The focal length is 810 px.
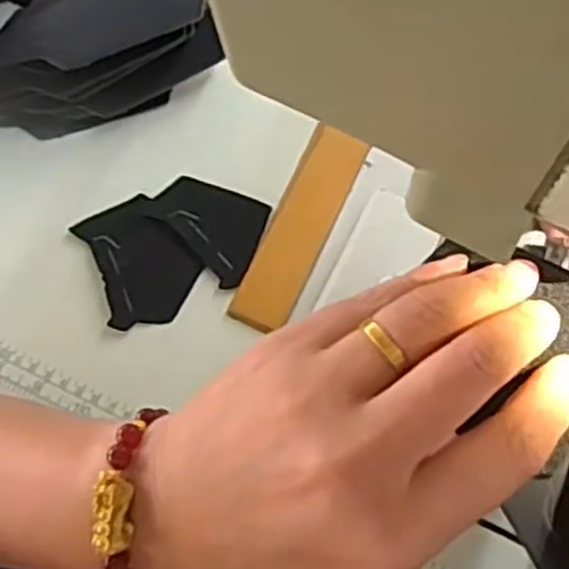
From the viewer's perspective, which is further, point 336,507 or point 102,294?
point 102,294

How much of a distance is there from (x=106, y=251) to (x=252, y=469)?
10.53 inches

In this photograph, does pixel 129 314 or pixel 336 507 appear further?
pixel 129 314

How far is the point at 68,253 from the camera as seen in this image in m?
0.47

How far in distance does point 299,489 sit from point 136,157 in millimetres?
320

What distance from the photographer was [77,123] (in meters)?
0.48

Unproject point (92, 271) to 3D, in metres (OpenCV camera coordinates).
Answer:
(-0.109, -0.007, 0.463)

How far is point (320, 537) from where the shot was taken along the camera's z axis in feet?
0.72

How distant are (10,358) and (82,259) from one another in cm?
6.7

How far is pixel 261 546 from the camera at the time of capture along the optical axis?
23.1 cm

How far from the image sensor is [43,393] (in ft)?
1.45

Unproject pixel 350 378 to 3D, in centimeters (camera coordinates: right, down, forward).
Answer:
(1.8, 2.5, 22.0)

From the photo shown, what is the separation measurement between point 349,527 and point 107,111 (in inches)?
13.51

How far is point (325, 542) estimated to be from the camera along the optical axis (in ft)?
0.72

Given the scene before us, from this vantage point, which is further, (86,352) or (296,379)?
(86,352)

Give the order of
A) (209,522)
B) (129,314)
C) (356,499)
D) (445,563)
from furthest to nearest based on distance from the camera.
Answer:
(129,314) → (445,563) → (209,522) → (356,499)

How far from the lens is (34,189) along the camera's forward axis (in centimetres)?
48.4

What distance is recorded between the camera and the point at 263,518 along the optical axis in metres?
0.23

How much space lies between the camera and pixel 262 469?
0.22 meters

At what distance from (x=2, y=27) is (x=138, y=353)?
20.4 cm

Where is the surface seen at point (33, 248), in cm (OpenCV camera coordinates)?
(-14.5, -2.1, 47.2)

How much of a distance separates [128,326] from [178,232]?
6.1cm

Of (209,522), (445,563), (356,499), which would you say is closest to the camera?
(356,499)
